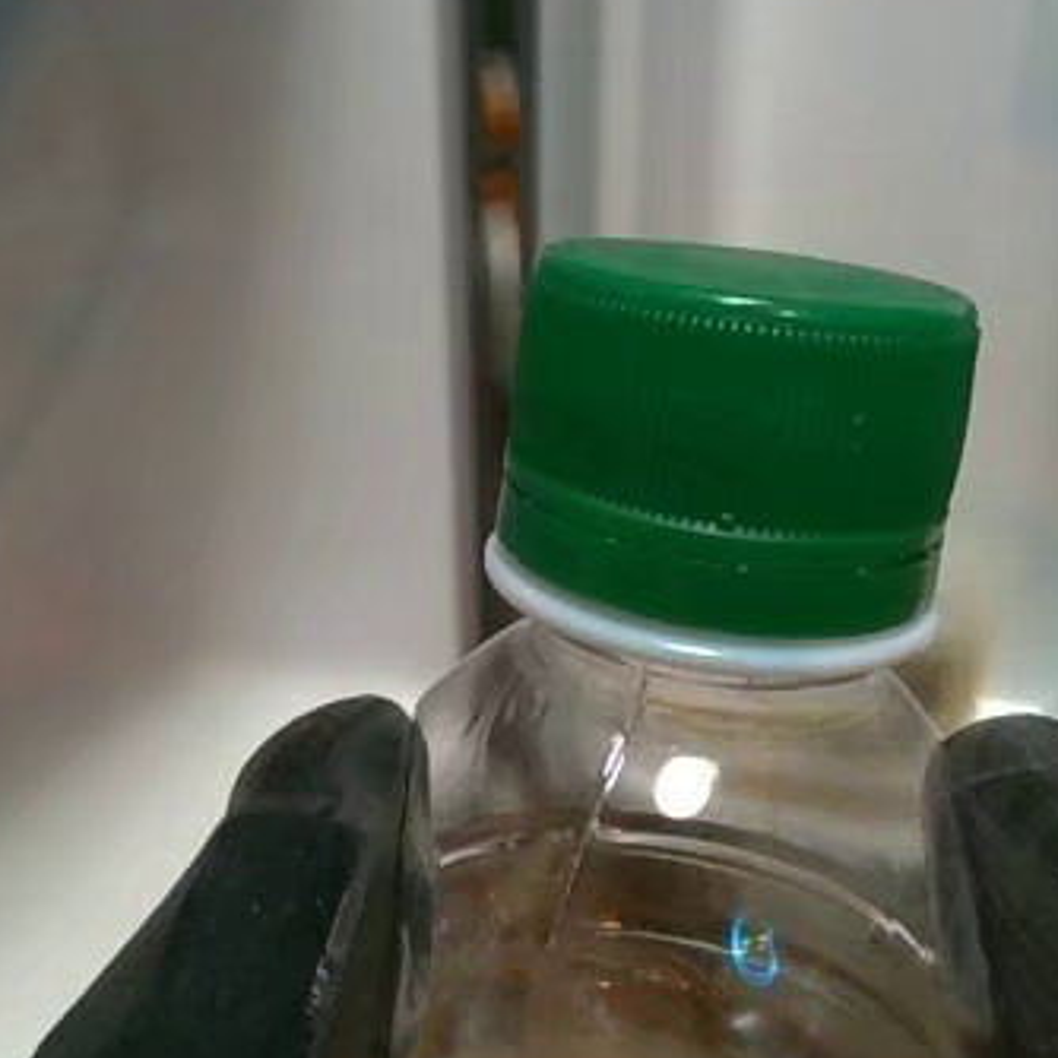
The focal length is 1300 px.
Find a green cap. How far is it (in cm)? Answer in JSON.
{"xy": [736, 441], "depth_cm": 7.3}
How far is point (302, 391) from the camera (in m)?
0.396
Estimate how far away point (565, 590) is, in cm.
8.6
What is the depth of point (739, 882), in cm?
9.3
